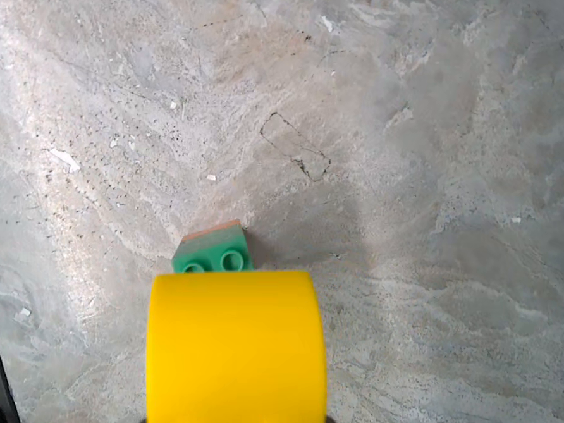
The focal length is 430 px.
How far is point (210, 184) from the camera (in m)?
0.308
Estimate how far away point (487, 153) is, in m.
0.311
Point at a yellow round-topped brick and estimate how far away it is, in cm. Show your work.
Pixel: (236, 355)
Endpoints: (147, 416), (325, 411)
Apparent span = sqrt((325 - 147)^2 + (416 - 411)^2) = 178 px
Physical span ≈ 3.2 cm
Depth = focal length * physical span / apparent span = 430 * 3.2 / 178 = 7.7 cm
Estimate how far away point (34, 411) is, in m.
0.316
